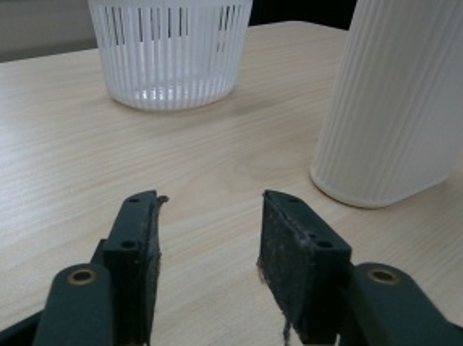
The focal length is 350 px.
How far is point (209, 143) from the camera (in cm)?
26.9
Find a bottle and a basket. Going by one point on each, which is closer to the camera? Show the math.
Bottle: at (410, 97), depth ≈ 17.1 cm
Basket: at (169, 49), depth ≈ 27.2 cm
Compare the depths: 17.1 < 27.2
Closer: bottle
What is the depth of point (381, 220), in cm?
19.8
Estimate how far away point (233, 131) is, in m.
0.285
